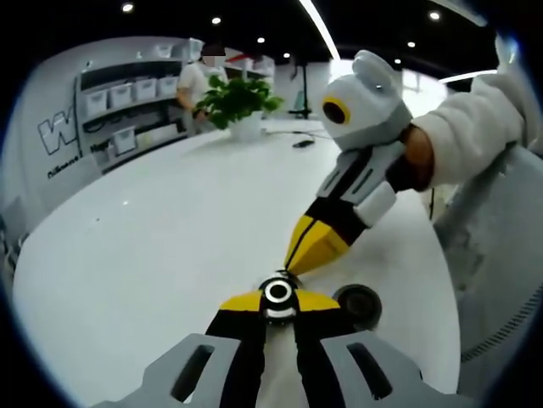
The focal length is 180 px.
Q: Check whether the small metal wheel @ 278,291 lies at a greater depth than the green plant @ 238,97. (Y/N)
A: N
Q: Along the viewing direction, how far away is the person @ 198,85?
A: 114.9cm
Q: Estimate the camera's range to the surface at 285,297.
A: 11.7cm
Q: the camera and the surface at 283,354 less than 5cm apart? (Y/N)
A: N
